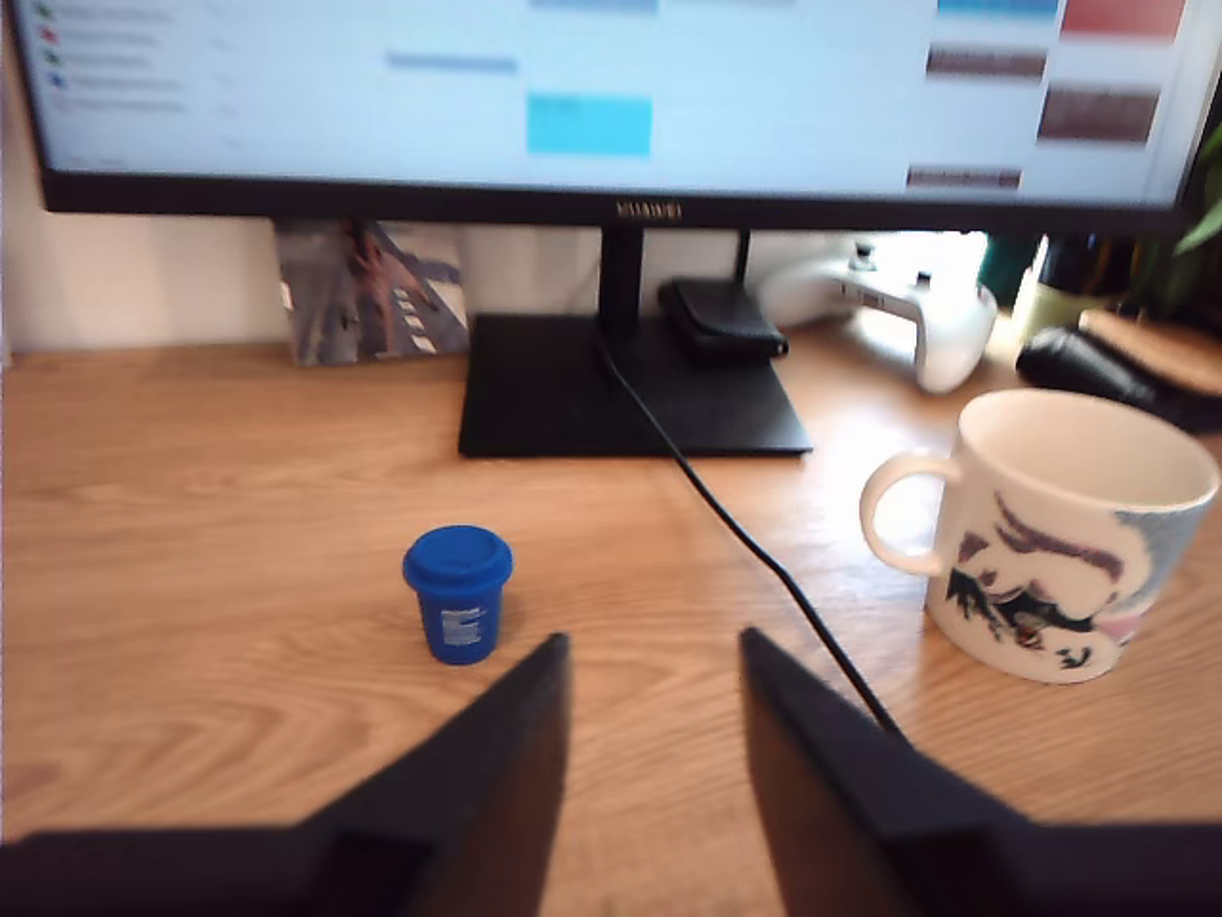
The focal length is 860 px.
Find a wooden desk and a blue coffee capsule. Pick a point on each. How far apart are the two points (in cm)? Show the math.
Wooden desk: at (191, 575), depth ≈ 33.2 cm
Blue coffee capsule: at (457, 595), depth ≈ 27.2 cm
Offset in the image plane ≈ 11.2 cm
Depth offset = 33.2 − 27.2 = 6.0 cm
Total distance = √(offset in the image plane² + depth offset²) = √(11.2² + 6.0²) = 12.7 cm
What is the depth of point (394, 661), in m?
0.298
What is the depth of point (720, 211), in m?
0.410
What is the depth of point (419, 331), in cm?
51.2
